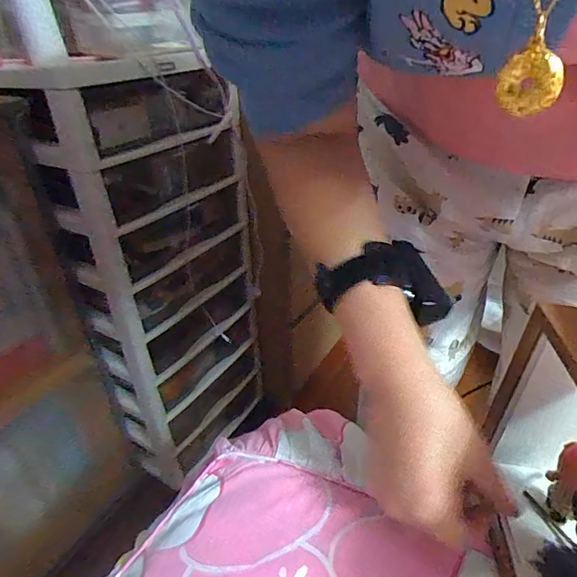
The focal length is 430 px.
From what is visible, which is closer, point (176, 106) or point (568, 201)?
point (568, 201)

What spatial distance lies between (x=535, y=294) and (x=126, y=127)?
1.755ft

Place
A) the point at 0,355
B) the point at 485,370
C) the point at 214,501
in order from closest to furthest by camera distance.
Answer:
the point at 214,501 < the point at 0,355 < the point at 485,370

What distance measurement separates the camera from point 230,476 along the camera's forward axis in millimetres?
364

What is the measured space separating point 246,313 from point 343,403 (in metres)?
0.472

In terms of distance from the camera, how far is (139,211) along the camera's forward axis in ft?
2.066

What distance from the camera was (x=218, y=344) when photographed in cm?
89.5

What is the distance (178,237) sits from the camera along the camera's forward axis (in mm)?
731

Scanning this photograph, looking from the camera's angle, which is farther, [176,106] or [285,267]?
[285,267]

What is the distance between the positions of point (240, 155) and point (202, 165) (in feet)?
0.336

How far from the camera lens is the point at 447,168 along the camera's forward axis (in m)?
0.416

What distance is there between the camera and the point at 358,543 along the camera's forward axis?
0.997 ft

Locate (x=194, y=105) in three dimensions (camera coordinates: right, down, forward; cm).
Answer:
(-14.4, -28.1, 67.3)

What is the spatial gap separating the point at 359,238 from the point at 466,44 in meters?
0.140

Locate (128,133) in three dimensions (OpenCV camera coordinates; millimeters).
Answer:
(-212, -205, 580)

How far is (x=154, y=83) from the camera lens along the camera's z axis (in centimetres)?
59.9

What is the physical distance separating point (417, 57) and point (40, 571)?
98.4cm

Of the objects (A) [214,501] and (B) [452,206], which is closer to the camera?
(A) [214,501]

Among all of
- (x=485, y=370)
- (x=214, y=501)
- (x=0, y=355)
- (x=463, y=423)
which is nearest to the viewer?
(x=463, y=423)

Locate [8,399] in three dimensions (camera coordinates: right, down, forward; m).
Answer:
(-0.428, 0.170, 0.667)

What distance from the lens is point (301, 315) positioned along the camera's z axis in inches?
43.02

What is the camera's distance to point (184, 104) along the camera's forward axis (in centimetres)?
65.4

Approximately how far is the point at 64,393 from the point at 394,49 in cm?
70.2
